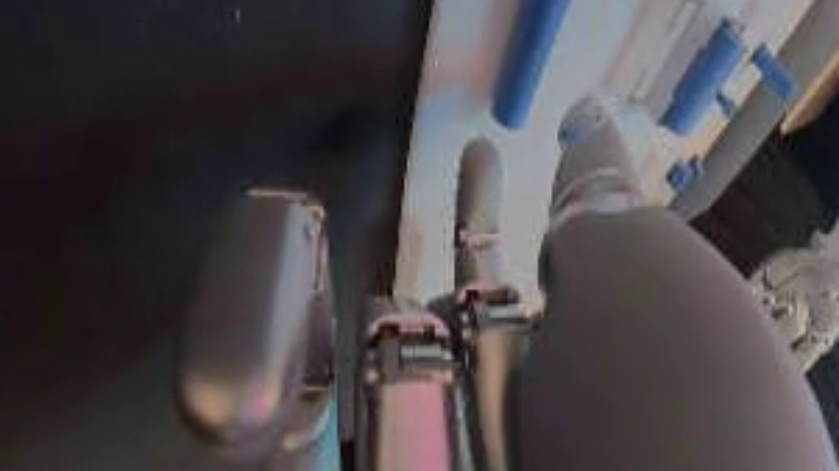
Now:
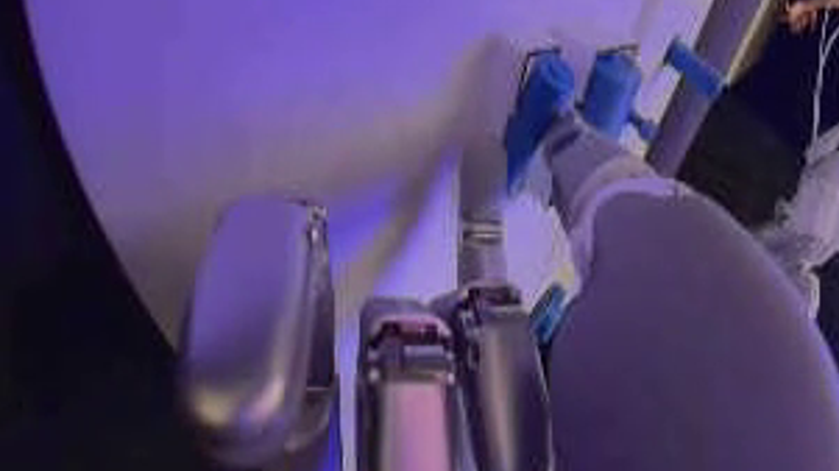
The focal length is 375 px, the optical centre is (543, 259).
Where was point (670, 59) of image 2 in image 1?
[756, 60]
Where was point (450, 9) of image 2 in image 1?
out of view
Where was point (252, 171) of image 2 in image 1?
out of view
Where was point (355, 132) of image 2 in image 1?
out of view
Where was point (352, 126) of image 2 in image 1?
out of view
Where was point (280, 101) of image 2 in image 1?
out of view
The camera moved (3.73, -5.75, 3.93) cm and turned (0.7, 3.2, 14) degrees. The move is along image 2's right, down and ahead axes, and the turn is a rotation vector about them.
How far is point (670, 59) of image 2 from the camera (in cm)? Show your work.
Match in image 1: (756, 60)
Lens distortion: too large to triangulate
Depth by eye ≈ 23.4 cm
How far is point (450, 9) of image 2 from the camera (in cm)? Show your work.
Match in image 1: out of view, so can't triangulate
Depth by eye ≈ 9.3 cm
